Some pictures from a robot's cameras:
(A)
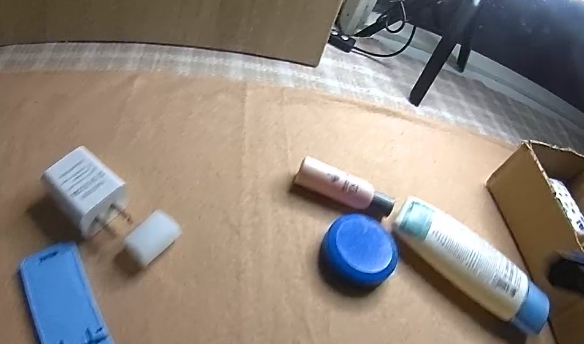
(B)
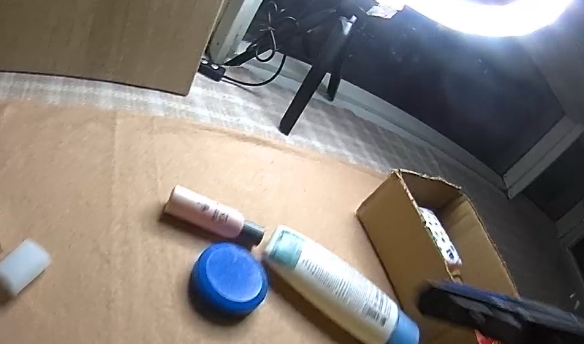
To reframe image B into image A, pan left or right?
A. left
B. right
A
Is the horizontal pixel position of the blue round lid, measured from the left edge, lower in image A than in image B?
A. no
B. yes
A
